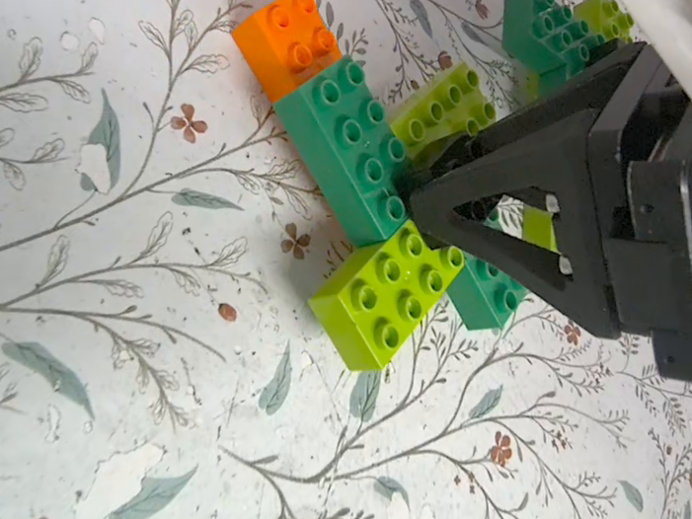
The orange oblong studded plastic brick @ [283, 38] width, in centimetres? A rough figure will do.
3 centimetres
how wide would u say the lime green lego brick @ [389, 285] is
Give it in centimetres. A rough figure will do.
3 centimetres
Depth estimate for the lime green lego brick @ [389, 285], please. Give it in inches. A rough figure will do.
9 inches
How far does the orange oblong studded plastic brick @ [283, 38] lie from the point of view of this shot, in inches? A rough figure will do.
10 inches
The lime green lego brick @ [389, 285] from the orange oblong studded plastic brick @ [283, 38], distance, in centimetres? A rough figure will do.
9 centimetres
